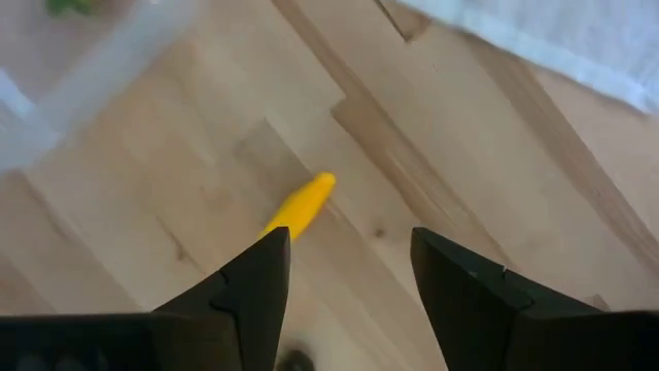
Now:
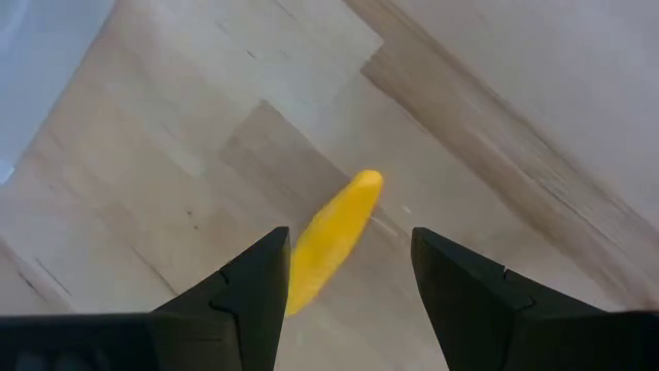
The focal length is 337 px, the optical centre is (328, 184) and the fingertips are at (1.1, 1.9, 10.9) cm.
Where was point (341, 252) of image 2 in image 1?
[303, 223]
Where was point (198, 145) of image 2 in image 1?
[215, 144]
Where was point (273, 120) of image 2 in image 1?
[269, 132]
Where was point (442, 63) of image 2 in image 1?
[377, 113]
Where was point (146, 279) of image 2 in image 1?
[162, 241]
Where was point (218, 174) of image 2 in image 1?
[227, 165]
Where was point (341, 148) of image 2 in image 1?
[310, 155]
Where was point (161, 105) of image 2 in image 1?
[192, 113]
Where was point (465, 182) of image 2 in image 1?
[383, 186]
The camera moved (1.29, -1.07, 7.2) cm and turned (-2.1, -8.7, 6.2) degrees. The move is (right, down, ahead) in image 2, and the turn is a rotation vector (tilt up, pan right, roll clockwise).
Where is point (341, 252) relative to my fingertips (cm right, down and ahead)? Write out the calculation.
In image 1: (303, 223)
Lens distortion: small
With the camera's turn undone = (303, 223) rotated by (2.1, 8.7, -6.2) degrees = (358, 210)
Shift in y = 210 - 252 = -42 px
Pixels from centre = 210 - 184 = 26 px
Depth = (focal length * move down - pixels from centre * move ahead) / shift = (337 * (-1.07) - 26 * 7.2) / (-42) = (-360.59 - 187.2) / (-42) = -547.79 / (-42) = 13.0 cm
Right of the camera = (x - centre x) * depth / focal length = (341 - 328) * 13.0 / 337 = 0.5 cm
Down from the camera = (y - centre y) * depth / focal length = (252 - 184) * 13.0 / 337 = 2.6 cm
Offset = (right, down, depth) - fingertips = (0.5, 2.6, 13.0) - (1.1, 1.9, 10.9) = (-0.6, 0.7, 2.1) cm
Between the fingers? no
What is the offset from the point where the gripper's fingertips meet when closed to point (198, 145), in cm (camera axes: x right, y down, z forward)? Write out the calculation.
In image 1: (215, 144)
Lens distortion: small
With the camera's turn undone = (215, 144) rotated by (2.1, 8.7, -6.2) degrees = (265, 143)
Shift in x = 265 - 198 = 67 px
Pixels from centre = 265 - 328 = -63 px
Depth = (focal length * move right - pixels from centre * move ahead) / shift = (337 * 1.29 - (-63) * 7.2) / 67 = (434.73 - (-453.6)) / 67 = 888.33 / 67 = 13.3 cm
Right of the camera = (x - centre x) * depth / focal length = (198 - 328) * 13.3 / 337 = -5.1 cm
Down from the camera = (y - centre y) * depth / focal length = (145 - 184) * 13.3 / 337 = -1.5 cm
Offset = (right, down, depth) - fingertips = (-5.1, -1.5, 13.3) - (1.1, 1.9, 10.9) = (-6.2, -3.4, 2.4) cm
Between the fingers? no
